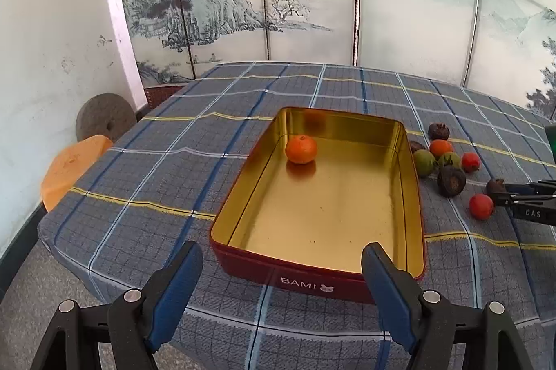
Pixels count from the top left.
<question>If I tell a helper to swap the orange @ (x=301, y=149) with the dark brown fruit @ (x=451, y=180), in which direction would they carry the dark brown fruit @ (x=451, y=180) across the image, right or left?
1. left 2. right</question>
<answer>1. left</answer>
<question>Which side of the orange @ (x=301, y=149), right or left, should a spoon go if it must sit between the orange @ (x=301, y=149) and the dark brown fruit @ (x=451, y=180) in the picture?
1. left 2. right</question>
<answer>2. right</answer>
